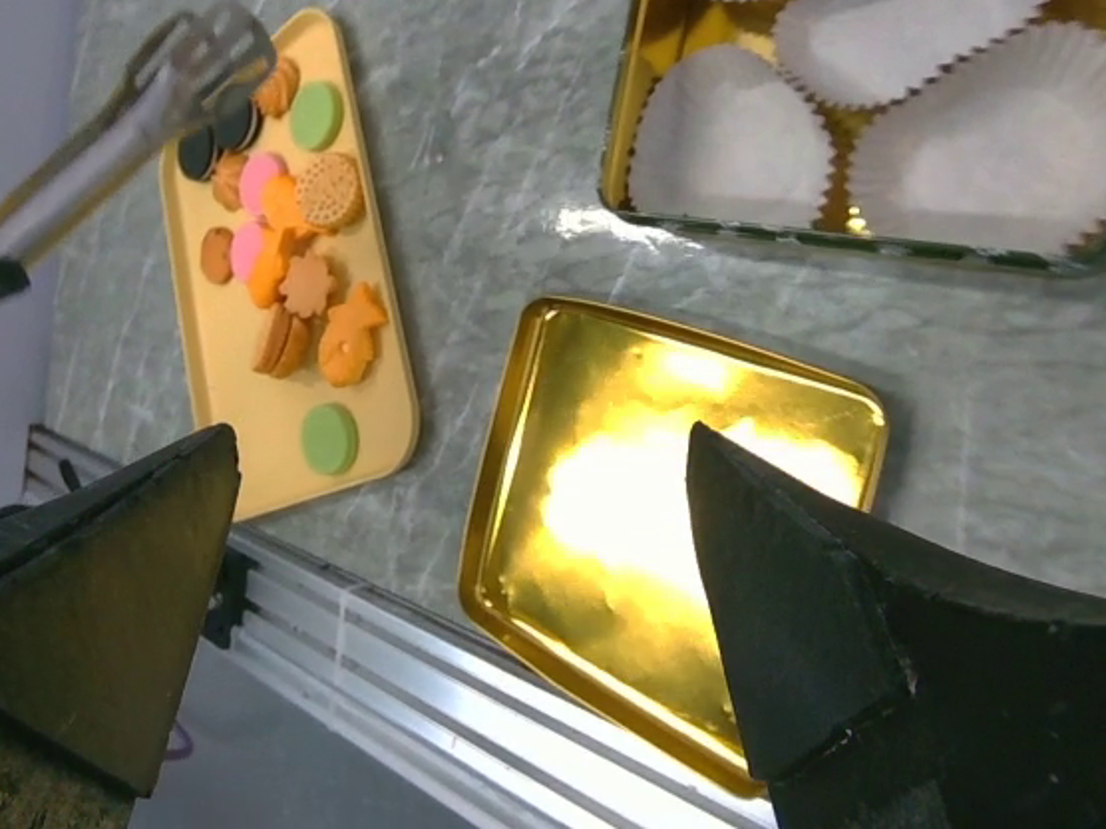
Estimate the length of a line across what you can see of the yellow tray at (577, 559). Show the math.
Real span ≈ 17.9 cm
Opposite edges: (590, 705), (721, 338)
Span in the image = √((721 − 590)² + (705 − 338)²) = 390 px
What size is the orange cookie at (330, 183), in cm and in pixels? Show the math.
Real span ≈ 4.8 cm
Opposite edges: (330, 154), (330, 229)
Span in the image = 229 − 154 = 75 px
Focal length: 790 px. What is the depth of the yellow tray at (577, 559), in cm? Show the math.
Distance from the camera = focal length × real span / span in the image = 790 × 17.9 / 390 = 36.3 cm
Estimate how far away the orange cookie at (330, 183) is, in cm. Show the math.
Distance from the camera = focal length × real span / span in the image = 790 × 4.8 / 75 = 50.6 cm
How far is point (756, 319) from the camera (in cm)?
32.7
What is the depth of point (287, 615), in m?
0.523
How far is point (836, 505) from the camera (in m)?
0.101
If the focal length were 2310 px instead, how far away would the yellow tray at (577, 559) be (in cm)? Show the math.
Distance from the camera = focal length × real span / span in the image = 2310 × 17.9 / 390 = 106.0 cm
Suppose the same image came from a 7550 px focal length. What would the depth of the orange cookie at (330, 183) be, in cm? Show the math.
Distance from the camera = focal length × real span / span in the image = 7550 × 4.8 / 75 = 483.2 cm
